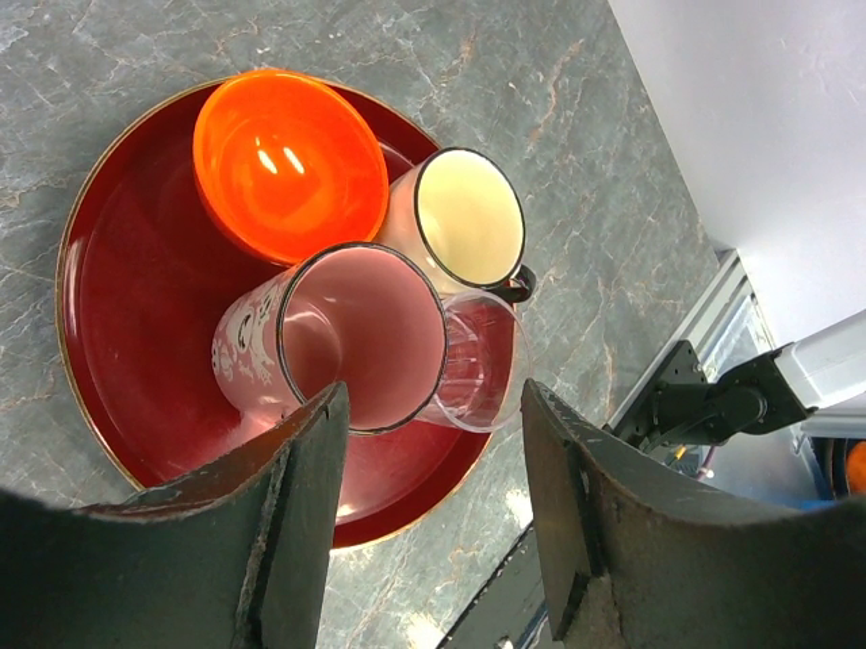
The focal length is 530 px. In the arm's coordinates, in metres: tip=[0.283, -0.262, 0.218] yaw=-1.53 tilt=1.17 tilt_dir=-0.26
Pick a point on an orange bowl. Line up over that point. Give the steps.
Orange bowl: pixel (287, 158)
Spot straight below the gripper: (247, 413)
Gap right in the picture: about 0.006 m
Gap up in the picture: about 0.149 m
Picture right, in the arm's axes = (cos(yaw), sin(yaw)) = (cos(-1.53), sin(-1.53)) = (0.041, -0.999)
Picture up, in the arm's axes = (-sin(yaw), cos(yaw)) = (0.999, 0.041)
Move = gap right * picture right + gap up * picture up = 0.006 * (0.041, -0.999) + 0.149 * (0.999, 0.041) = (0.149, 0.000) m
Goal = tip + move = (0.283, -0.262) + (0.149, 0.000) = (0.432, -0.262) m
Distance to move = sqrt(0.149^2 + 0.000^2) = 0.149 m
Lined up before moving (within 0.02 m)? 0.149 >= 0.02, so no
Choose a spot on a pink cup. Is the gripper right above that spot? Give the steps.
Pink cup: pixel (353, 317)
Spot straight below the gripper: (247, 413)
Gap right in the picture: about 0.044 m
Gap up in the picture: about 0.054 m
Picture right, in the arm's axes = (cos(yaw), sin(yaw)) = (cos(-1.53), sin(-1.53)) = (0.041, -0.999)
Picture up, in the arm's axes = (-sin(yaw), cos(yaw)) = (0.999, 0.041)
Move = gap right * picture right + gap up * picture up = 0.044 * (0.041, -0.999) + 0.054 * (0.999, 0.041) = (0.056, -0.042) m
Goal = tip + move = (0.283, -0.262) + (0.056, -0.042) = (0.339, -0.304) m
Distance to move = sqrt(0.056^2 + (-0.042)^2) = 0.070 m
Lined up (within 0.02 m)? 0.070 >= 0.02, so no
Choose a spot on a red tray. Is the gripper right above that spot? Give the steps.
Red tray: pixel (149, 273)
Spot straight below the gripper: (247, 413)
Gap right in the picture: about -0.057 m
Gap up in the picture: about 0.076 m
Picture right, in the arm's axes = (cos(yaw), sin(yaw)) = (cos(-1.53), sin(-1.53)) = (0.041, -0.999)
Picture up, in the arm's axes = (-sin(yaw), cos(yaw)) = (0.999, 0.041)
Move = gap right * picture right + gap up * picture up = -0.057 * (0.041, -0.999) + 0.076 * (0.999, 0.041) = (0.074, 0.060) m
Goal = tip + move = (0.283, -0.262) + (0.074, 0.060) = (0.357, -0.202) m
Distance to move = sqrt(0.074^2 + 0.060^2) = 0.095 m
Lined up (within 0.02 m)? 0.095 >= 0.02, so no
